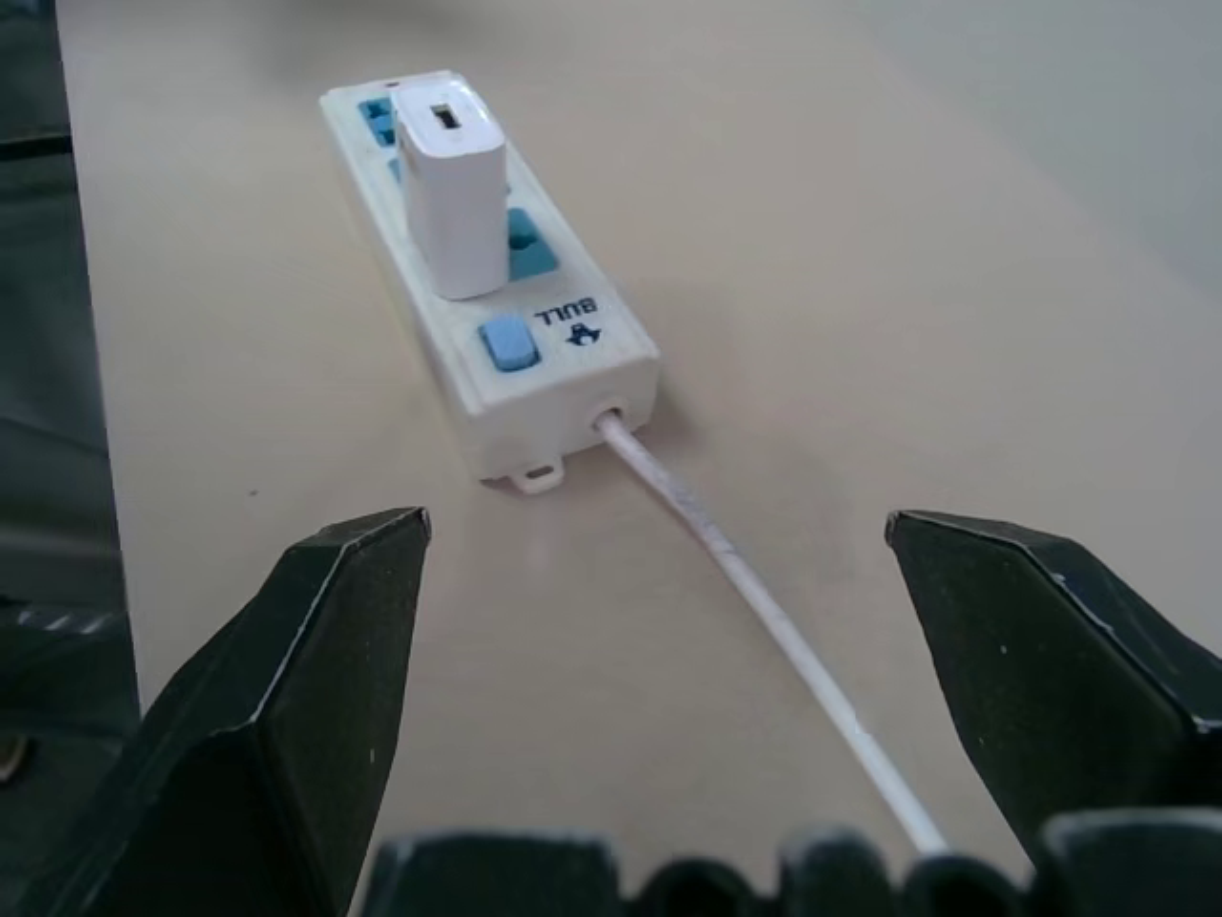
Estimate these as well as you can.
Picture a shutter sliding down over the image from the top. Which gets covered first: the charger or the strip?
the charger
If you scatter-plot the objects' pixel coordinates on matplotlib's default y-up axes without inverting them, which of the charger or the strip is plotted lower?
the charger
